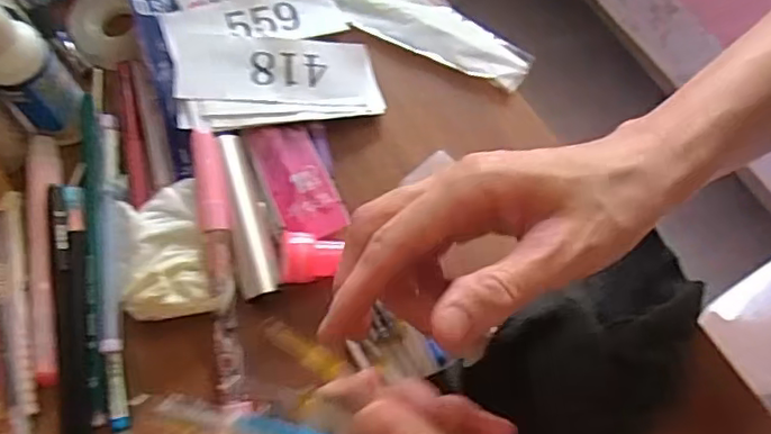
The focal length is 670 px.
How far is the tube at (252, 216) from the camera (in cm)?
35.8
